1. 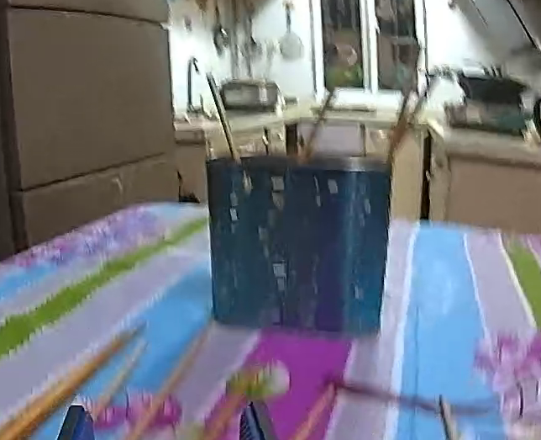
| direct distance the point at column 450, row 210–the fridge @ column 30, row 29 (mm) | 1289 |
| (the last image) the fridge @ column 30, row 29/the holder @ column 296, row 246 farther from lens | fridge |
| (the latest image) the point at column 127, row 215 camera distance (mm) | 825 |
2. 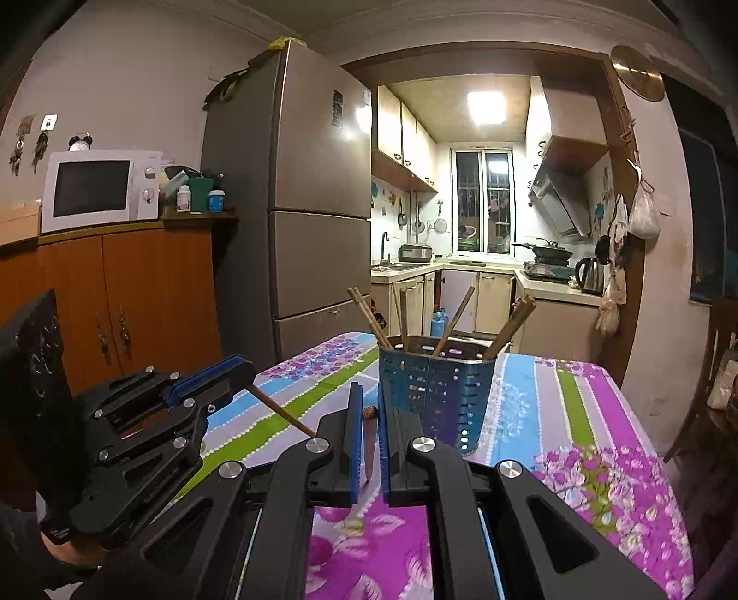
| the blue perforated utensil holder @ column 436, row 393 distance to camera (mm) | 322 |
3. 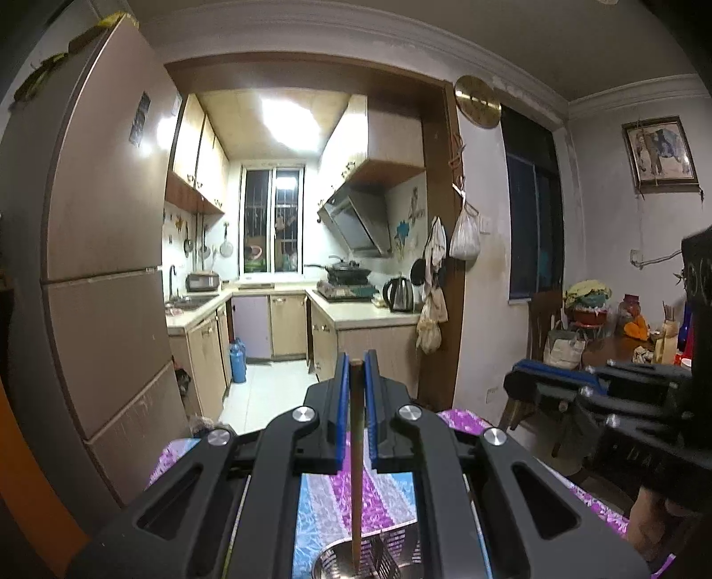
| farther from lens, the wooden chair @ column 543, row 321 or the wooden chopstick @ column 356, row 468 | wooden chair |
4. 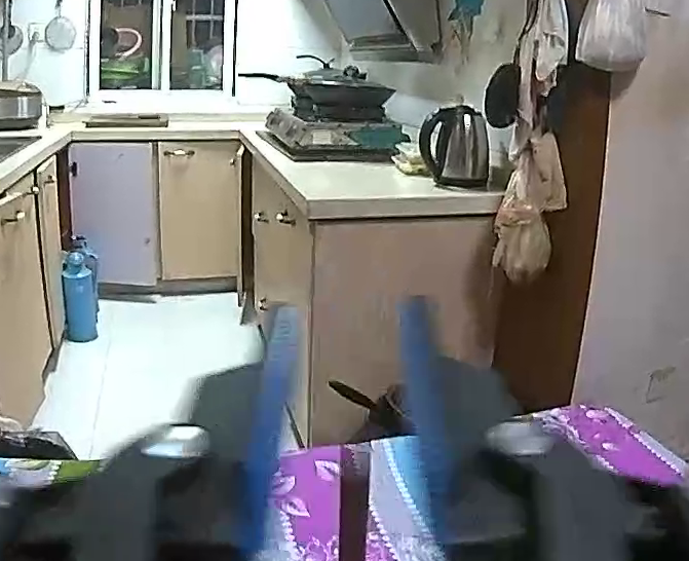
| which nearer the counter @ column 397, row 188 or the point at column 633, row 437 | point at column 633, row 437 |
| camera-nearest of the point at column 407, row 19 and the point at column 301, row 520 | point at column 301, row 520 |
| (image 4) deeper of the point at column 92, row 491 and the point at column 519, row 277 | point at column 519, row 277 |
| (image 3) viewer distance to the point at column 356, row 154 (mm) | 1518 |
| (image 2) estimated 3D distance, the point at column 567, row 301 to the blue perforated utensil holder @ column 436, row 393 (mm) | 1348 |
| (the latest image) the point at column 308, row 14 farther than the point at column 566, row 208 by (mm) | 1600 |
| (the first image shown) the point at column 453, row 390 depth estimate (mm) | 328 |
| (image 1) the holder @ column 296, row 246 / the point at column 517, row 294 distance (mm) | 273 |
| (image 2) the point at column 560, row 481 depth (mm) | 243 |
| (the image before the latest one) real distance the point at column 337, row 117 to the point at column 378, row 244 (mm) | 1186 |
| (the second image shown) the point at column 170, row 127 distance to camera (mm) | 835 |
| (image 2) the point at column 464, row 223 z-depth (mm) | 3261 |
